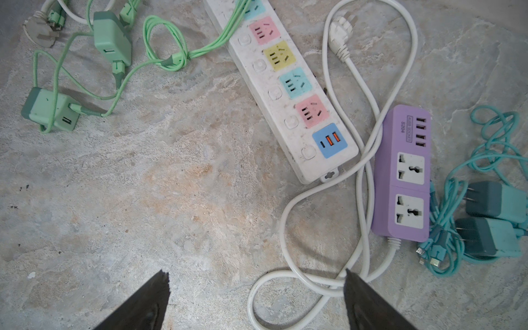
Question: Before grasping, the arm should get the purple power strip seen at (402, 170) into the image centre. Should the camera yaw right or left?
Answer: right

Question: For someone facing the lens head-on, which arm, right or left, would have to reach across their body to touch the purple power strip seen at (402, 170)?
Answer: right

